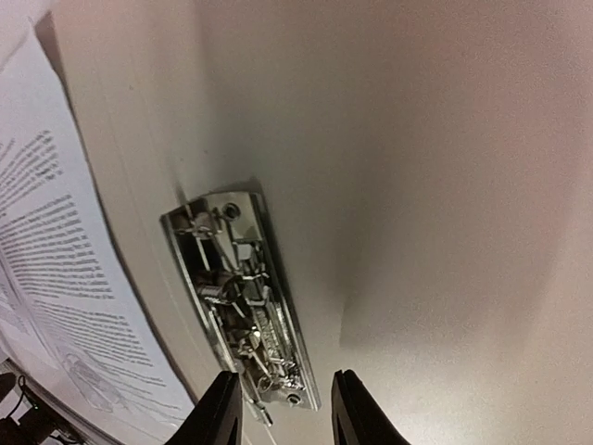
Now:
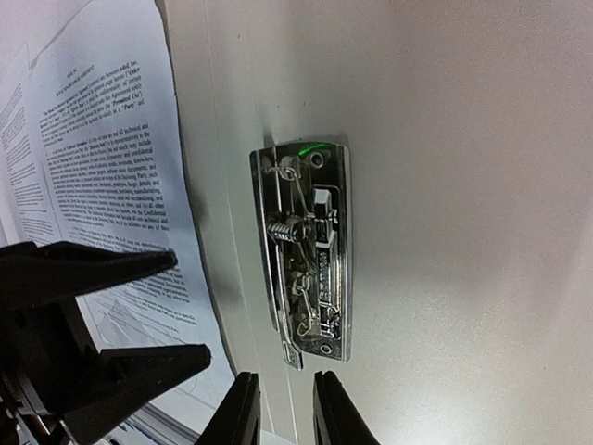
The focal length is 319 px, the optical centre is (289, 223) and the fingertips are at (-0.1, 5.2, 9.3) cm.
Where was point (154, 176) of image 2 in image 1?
[88, 246]
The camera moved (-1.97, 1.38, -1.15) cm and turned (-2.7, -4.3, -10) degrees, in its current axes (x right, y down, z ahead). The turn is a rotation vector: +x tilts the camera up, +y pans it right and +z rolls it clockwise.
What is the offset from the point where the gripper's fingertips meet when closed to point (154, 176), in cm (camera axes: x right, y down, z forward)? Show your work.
Same point in image 1: (88, 246)
Lens distortion: too large to triangulate
Estimated depth ≈ 16.1 cm
Right of the camera ≈ -7.3 cm
Down from the camera ≈ -2.5 cm
From the fingertips = (right, down, depth) - fingertips = (-7.3, -2.5, 16.1) - (-0.1, 5.2, 9.3) = (-7.2, -7.7, 6.8) cm
Would closing now pinch that exact spot? no
